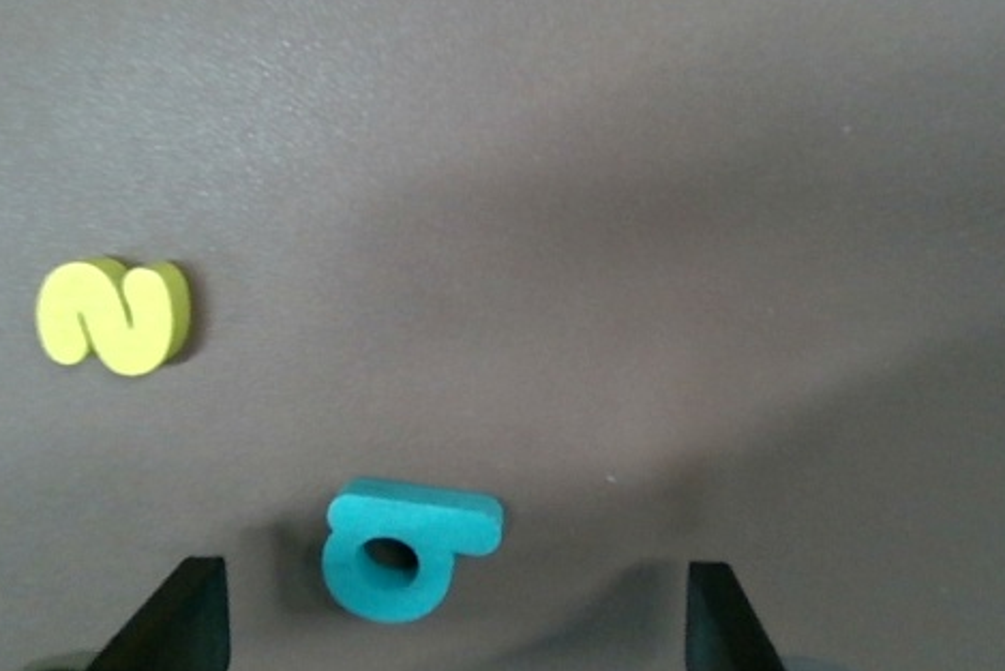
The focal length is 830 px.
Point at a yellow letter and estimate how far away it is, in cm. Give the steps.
Location: (108, 309)
Opposite edges: (36, 311), (190, 322)
Size in the image = √((190 − 36)² + (322 − 311)²) = 154 px
Physical size ≈ 2.7 cm
Distance = focal length × physical size / size in the image = 830 × 2.7 / 154 = 14.6 cm
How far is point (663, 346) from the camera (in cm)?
15.2
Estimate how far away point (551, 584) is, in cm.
16.0
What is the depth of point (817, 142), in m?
0.15
